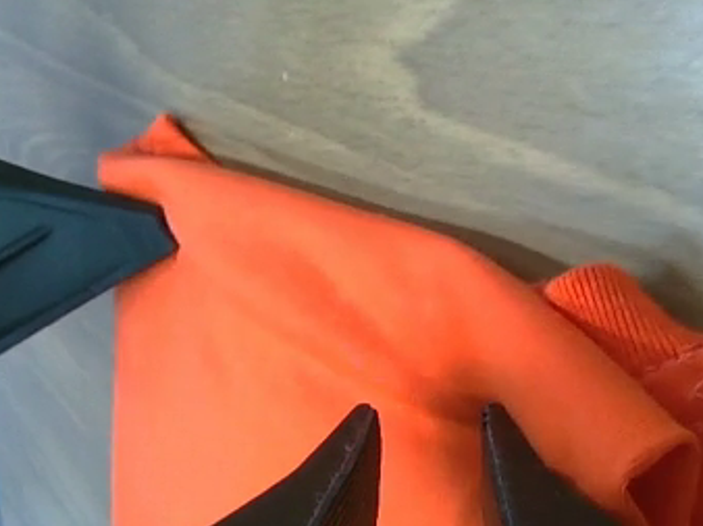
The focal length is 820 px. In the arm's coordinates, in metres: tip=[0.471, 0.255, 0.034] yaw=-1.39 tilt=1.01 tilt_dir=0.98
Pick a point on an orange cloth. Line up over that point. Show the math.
Orange cloth: at (300, 308)
Spot straight below the gripper: (462, 411)
Gap right in the picture ≈ -0.055 m
Gap up in the picture ≈ 0.010 m
Picture right, in the arm's axes = (cos(yaw), sin(yaw)) = (cos(-1.39), sin(-1.39)) = (0.180, -0.984)
Picture up, in the arm's axes = (-sin(yaw), cos(yaw)) = (0.984, 0.180)
Move = gap right × picture right + gap up × picture up = -0.055 × (0.180, -0.984) + 0.010 × (0.984, 0.180) = (0.000, 0.056) m
Goal = tip + move = (0.471, 0.255) + (0.000, 0.056) = (0.471, 0.311) m
Distance to move = √(0.000² + 0.056²) = 0.056 m
Lined up to begin with (within 0.02 m)? 0.056 ≥ 0.02, so no
